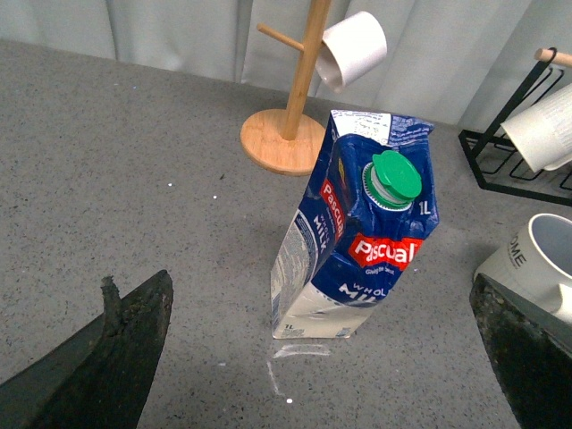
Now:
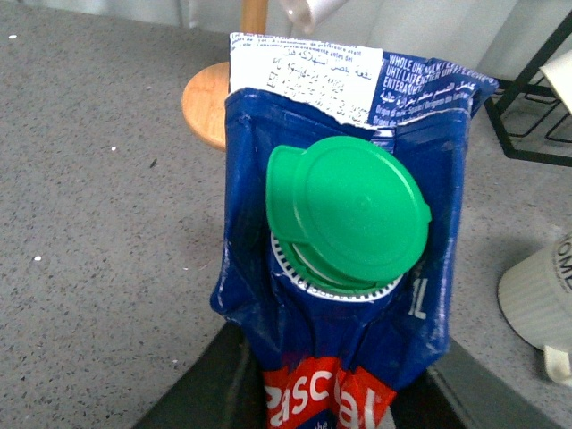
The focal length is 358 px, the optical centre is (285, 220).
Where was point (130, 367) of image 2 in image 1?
[216, 307]
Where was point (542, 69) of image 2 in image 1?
[502, 125]
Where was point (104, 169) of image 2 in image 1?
[187, 178]
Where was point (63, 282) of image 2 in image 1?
[166, 251]
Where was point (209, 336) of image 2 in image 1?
[269, 293]
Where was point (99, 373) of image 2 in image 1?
[196, 309]
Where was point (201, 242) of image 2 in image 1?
[259, 231]
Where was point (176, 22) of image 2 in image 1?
[231, 79]
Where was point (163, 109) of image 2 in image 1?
[225, 140]
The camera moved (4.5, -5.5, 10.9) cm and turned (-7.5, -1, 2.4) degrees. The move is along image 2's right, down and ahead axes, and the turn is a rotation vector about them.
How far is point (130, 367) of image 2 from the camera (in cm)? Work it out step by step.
Match in image 1: (216, 307)
Lens distortion: small
With the camera's turn undone = (216, 307) rotated by (7.5, 1, -2.4) degrees = (227, 261)
Shift in y = 261 − 367 = -106 px
Pixels from centre = 261 − 220 = 41 px
Depth = (focal length × move down − pixels from centre × move ahead) / shift = (358 × (-5.5) − 41 × 10.9) / (-106) = (-1969 − 446.9) / (-106) = -2415.9 / (-106) = 22.8 cm
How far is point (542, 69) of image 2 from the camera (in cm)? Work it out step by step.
Match in image 1: (502, 125)
Lens distortion: small
With the camera's turn undone = (502, 125) rotated by (7.5, 1, -2.4) degrees = (516, 61)
Shift in x = 516 − 542 = -26 px
Pixels from centre = 516 − 285 = 231 px
Depth = (focal length × move right − pixels from centre × move ahead) / shift = (358 × 4.5 − 231 × 10.9) / (-26) = (1611 − 2517.9) / (-26) = -906.9 / (-26) = 34.9 cm
